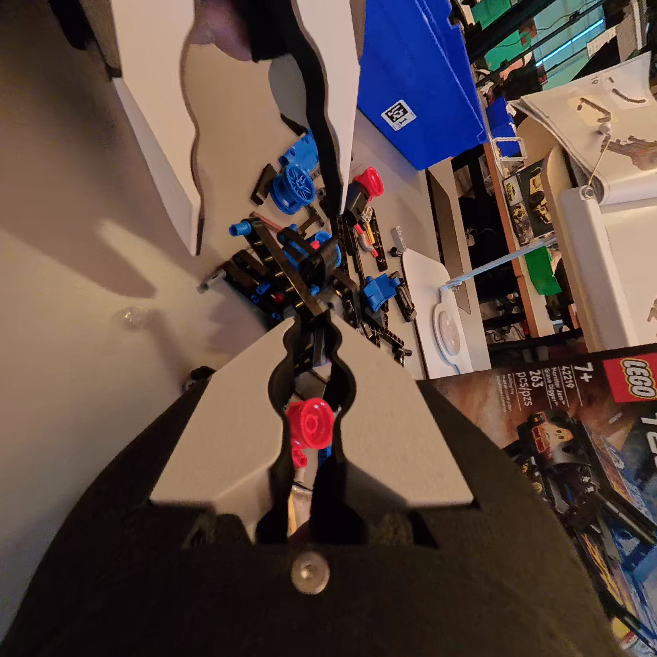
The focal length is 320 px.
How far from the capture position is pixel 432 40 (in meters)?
0.34

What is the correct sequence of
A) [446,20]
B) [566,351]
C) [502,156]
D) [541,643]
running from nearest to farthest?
[541,643], [446,20], [566,351], [502,156]

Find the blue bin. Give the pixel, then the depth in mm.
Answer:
[420, 67], 373 mm

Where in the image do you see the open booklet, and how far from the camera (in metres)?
(612, 130), 0.358 metres

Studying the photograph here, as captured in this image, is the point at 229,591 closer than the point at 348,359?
Yes

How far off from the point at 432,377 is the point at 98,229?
345 mm

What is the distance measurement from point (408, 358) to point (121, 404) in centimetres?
28.4

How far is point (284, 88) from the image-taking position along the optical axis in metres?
0.17

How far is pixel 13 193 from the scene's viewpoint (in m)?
0.12

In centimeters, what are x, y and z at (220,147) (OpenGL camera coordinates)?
(-7.2, 11.8, -22.0)

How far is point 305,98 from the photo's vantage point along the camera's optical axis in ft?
0.54

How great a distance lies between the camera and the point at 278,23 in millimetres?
138

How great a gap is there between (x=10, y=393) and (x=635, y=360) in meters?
0.33

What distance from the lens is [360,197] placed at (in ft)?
1.09

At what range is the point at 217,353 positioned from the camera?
6.92 inches

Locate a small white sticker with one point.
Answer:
(398,114)

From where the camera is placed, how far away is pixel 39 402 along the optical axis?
0.368 feet

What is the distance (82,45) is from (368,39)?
29.5 centimetres

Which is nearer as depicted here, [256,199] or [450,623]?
[450,623]

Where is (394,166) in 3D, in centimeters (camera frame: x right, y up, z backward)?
(8.9, 22.3, -47.3)
